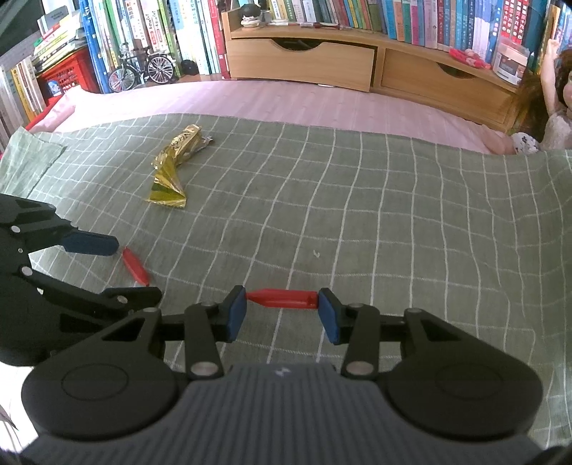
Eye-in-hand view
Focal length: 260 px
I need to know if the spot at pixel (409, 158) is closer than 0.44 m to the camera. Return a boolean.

True

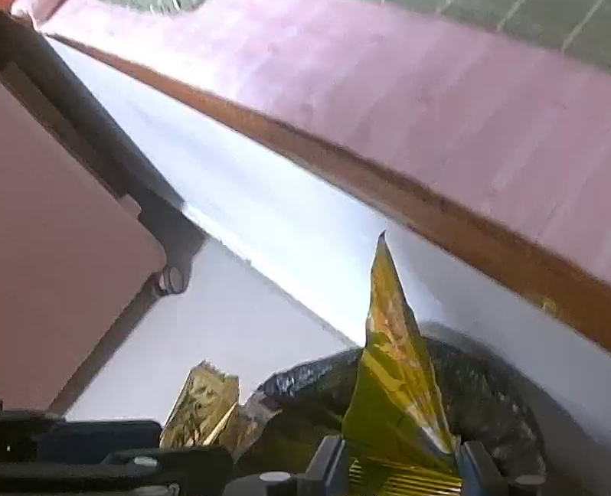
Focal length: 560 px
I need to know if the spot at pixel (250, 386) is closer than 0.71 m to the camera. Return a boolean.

False

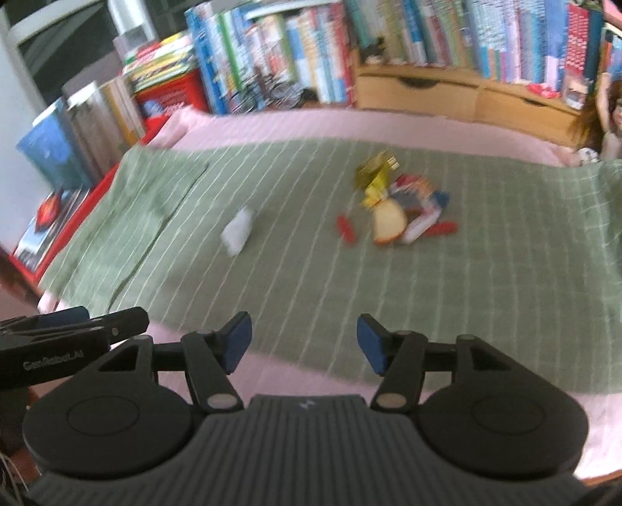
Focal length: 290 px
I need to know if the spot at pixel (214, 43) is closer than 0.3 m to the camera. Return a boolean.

False

